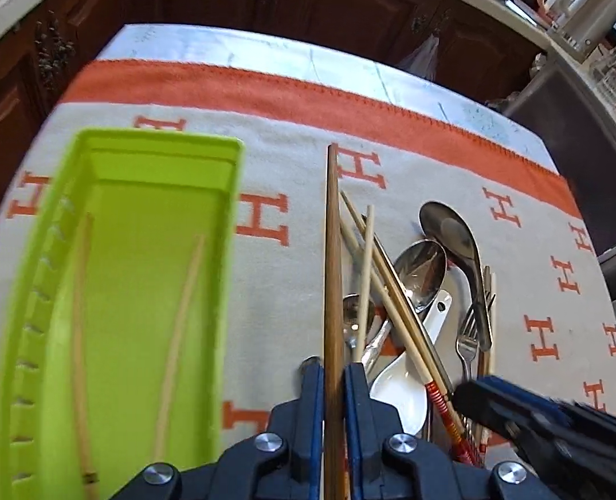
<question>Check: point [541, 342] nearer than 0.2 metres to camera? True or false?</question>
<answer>false</answer>
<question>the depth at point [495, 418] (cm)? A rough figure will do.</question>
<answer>13 centimetres</answer>
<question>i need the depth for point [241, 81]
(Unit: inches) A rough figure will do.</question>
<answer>13 inches</answer>
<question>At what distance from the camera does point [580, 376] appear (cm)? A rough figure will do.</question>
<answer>27 centimetres</answer>
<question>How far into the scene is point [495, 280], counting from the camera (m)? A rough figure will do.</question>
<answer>0.29 metres</answer>
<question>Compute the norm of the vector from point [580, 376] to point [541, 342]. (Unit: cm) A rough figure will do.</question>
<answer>8 centimetres</answer>
